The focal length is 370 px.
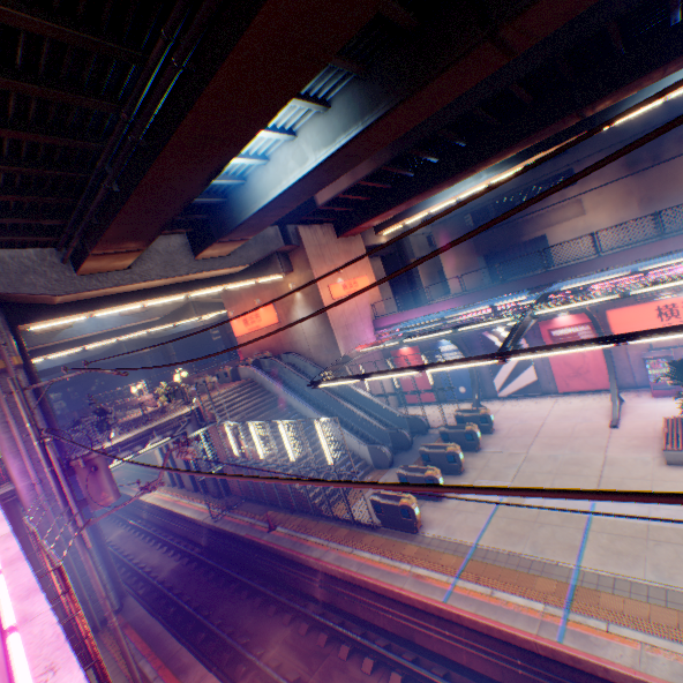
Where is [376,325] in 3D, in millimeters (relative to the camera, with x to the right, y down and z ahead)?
(2771, -1251, 28487)

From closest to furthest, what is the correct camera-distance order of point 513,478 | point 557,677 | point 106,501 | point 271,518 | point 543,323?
1. point 557,677
2. point 106,501
3. point 513,478
4. point 271,518
5. point 543,323

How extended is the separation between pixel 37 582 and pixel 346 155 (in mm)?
13346

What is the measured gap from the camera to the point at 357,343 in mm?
27111

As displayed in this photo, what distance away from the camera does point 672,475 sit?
479 inches

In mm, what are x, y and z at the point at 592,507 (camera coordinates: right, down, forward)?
(8308, 5450, 12084)

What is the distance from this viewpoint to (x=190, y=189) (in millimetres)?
11599

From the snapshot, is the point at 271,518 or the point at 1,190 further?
the point at 271,518

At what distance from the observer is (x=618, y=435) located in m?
15.4

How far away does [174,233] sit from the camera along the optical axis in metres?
19.8

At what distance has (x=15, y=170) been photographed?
33.6 ft

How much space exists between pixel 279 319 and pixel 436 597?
2171cm

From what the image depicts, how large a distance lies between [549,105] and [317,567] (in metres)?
22.7

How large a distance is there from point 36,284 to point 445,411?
22706 millimetres

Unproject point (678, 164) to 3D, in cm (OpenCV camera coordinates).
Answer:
(2786, -1464, 2928)

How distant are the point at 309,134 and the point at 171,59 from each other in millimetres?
5631

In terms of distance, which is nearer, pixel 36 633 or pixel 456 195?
pixel 36 633

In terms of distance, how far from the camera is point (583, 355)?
64.2ft

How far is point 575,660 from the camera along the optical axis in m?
8.24

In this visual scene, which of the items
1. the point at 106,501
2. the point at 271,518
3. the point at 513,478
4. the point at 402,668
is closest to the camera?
the point at 402,668

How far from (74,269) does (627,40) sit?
24.8m

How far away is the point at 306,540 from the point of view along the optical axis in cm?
1601

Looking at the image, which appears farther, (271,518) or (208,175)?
(271,518)
